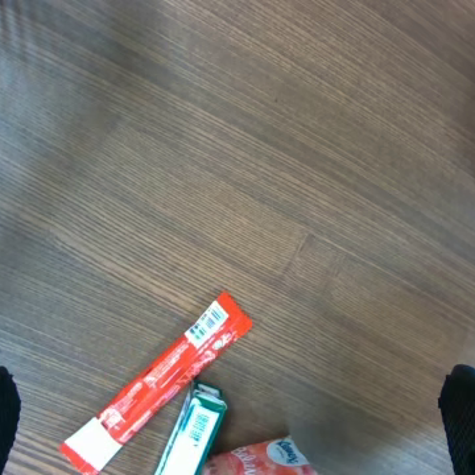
the barcode at (214,316) offset from the jaw tips along pointing direction (millimeters):
184
sideways offset of the barcode at (214,316) from fingertips (millimeters; count right as positive):
-12
